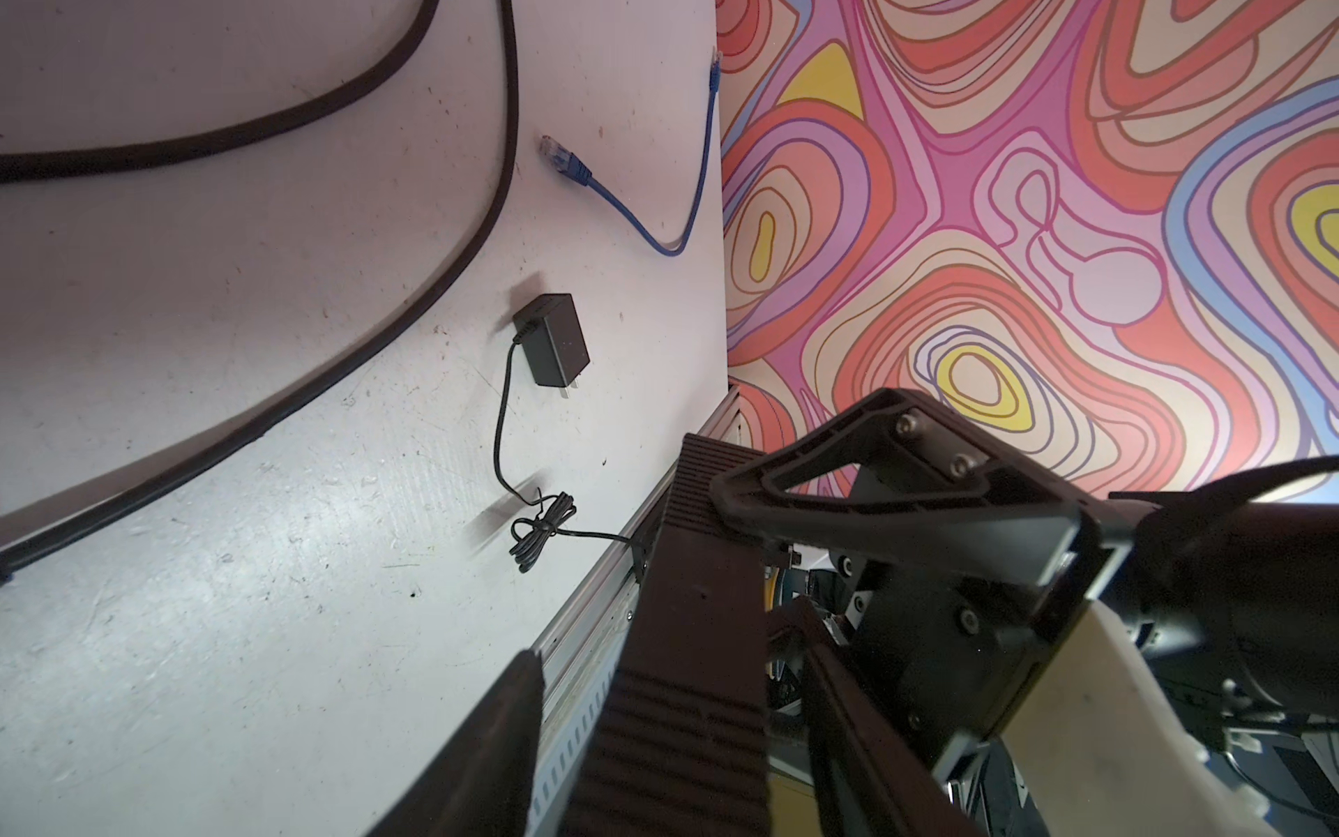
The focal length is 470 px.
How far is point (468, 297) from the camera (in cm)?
26.3
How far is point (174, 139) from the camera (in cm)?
14.8
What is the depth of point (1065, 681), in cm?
12.6
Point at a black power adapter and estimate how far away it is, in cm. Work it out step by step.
Location: (551, 338)
Edge pixels: (523, 349), (582, 332)
Size in the image = sqrt((582 - 523)^2 + (349 - 332)^2) = 61 px
Physical size ≈ 4.0 cm
Depth = focal length * physical size / size in the image = 470 * 4.0 / 61 = 30.8 cm
